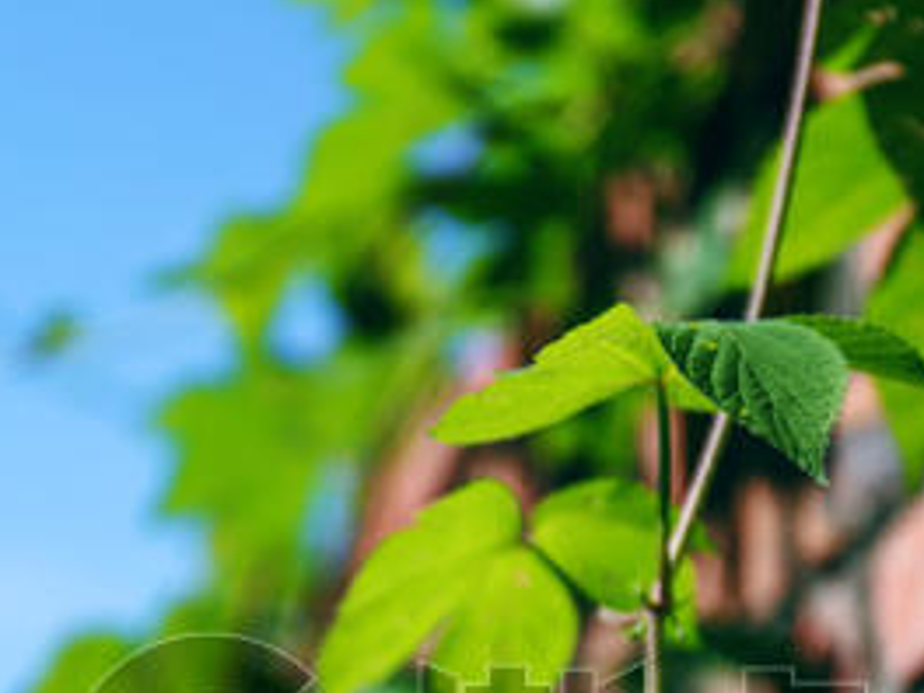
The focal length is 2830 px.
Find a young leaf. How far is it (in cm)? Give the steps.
Location: (561, 379)
Endpoints: (439, 439), (656, 337)
Size in pixels = sqrt((656 - 439)^2 + (439 - 337)^2) = 240 px
Actual size: about 6.6 cm
Depth = focal length * actual size / size in pixels = 2830 * 6.6 / 240 = 77.8 cm
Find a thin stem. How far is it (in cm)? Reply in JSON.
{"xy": [789, 141], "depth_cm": 86.7}
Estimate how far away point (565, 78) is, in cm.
170.2
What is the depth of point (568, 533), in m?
0.899
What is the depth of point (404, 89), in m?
1.702
